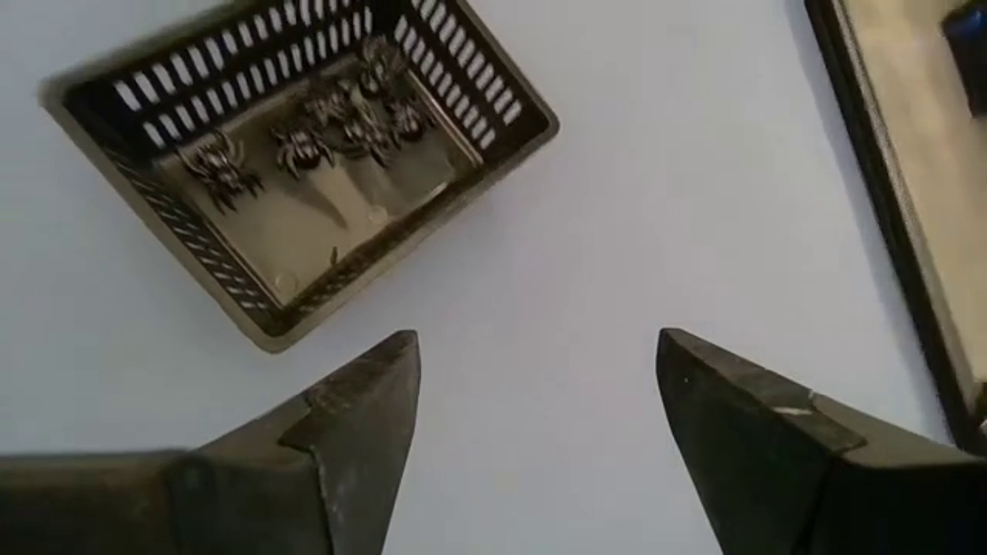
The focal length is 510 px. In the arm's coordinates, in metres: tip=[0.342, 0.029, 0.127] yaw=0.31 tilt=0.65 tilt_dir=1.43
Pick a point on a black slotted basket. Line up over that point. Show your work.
Black slotted basket: pixel (148, 99)
Going straight down, the gripper lands at: (421, 376)
Gap right in the picture ≈ -0.114 m
Gap up in the picture ≈ 0.100 m
Picture right, in the arm's axes = (cos(yaw), sin(yaw)) = (cos(0.31), sin(0.31)) = (0.952, 0.305)
Picture up, in the arm's axes = (-sin(yaw), cos(yaw)) = (-0.305, 0.952)
Move = gap right × picture right + gap up × picture up = -0.114 × (0.952, 0.305) + 0.100 × (-0.305, 0.952) = (-0.139, 0.060) m
Target = tip + move = (0.342, 0.029) + (-0.139, 0.060) = (0.203, 0.089) m
Length of the move = √((-0.139)² + 0.060²) = 0.151 m
Lined up to begin with (within 0.02 m)? 0.151 ≥ 0.02, so no
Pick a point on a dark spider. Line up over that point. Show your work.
Dark spider: pixel (213, 164)
Going straight down, the gripper lands at: (421, 376)
Gap right in the picture ≈ -0.096 m
Gap up in the picture ≈ 0.090 m
Picture right, in the arm's axes = (cos(yaw), sin(yaw)) = (cos(0.31), sin(0.31)) = (0.952, 0.305)
Picture up, in the arm's axes = (-sin(yaw), cos(yaw)) = (-0.305, 0.952)
Move = gap right × picture right + gap up × picture up = -0.096 × (0.952, 0.305) + 0.090 × (-0.305, 0.952) = (-0.119, 0.056) m
Target = tip + move = (0.342, 0.029) + (-0.119, 0.056) = (0.223, 0.085) m
Length of the move = √((-0.119)² + 0.056²) = 0.132 m
Lined up to begin with (within 0.02 m)? 0.132 ≥ 0.02, so no
